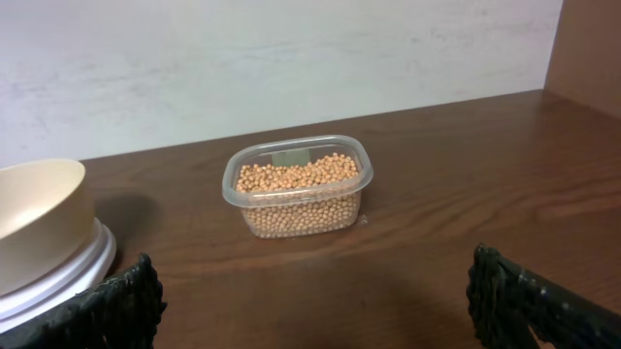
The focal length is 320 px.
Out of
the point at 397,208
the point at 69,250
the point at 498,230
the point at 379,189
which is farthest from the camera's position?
the point at 379,189

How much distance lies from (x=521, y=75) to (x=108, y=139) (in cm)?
80.4

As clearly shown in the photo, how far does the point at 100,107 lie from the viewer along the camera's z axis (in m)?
0.555

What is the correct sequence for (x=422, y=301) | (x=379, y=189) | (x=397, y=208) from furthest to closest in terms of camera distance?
(x=379, y=189), (x=397, y=208), (x=422, y=301)

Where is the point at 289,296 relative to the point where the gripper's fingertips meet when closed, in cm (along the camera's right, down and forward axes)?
(-1.6, 7.8, 19.4)

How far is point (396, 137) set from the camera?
20.81 inches

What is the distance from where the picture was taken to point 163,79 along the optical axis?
543 mm

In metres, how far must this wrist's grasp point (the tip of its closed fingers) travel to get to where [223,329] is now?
0.212

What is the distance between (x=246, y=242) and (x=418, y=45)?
17.94 inches

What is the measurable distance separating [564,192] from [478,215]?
112mm

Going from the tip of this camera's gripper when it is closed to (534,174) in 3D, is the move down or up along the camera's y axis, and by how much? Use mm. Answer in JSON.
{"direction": "up", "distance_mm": 33}

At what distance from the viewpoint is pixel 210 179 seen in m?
0.483

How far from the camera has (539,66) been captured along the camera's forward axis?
60.6 cm

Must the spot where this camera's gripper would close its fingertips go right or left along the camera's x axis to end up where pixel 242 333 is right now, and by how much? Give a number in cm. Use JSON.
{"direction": "left", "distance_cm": 5.5}

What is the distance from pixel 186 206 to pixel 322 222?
0.204 meters

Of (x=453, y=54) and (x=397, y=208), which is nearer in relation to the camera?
(x=397, y=208)

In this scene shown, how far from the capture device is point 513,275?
0.073m

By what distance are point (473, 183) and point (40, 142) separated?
28.67 inches

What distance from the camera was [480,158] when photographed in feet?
1.452

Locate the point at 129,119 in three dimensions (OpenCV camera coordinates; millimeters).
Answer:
(-325, -97, 572)

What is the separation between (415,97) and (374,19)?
17.0cm

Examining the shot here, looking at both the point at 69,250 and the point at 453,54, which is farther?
the point at 453,54

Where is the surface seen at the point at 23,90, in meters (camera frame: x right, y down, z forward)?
(-0.479, -0.139, 0.526)

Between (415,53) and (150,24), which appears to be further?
(415,53)

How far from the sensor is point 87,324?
2.73 inches

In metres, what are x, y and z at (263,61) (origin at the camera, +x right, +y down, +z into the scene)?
(-0.077, -0.193, 0.546)

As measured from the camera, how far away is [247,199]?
0.306 meters
